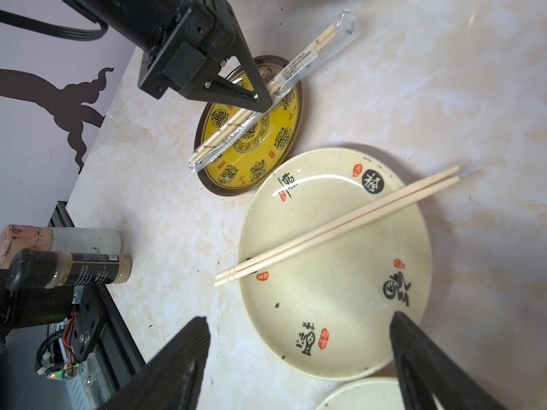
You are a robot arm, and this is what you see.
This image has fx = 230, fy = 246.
1. Alignment to the yellow plate located at (262, 148), two components please: lateral and vertical. Answer in centimetres.
About 4.0cm left and 2.2cm up.
2. Please report the distance between the lens and the yellow plate located at (262, 148). Answer in centimetres.
24.2cm from the camera.
3. How far is the cream plate located at (323, 301) displaced sideways from the gripper fingers? Answer in centimetres.
I'd say 1.8cm right.
4. In the direction the gripper is pointing, how far off is the cream plate located at (323, 301)? Answer in centimetres.
Still 5.9cm.
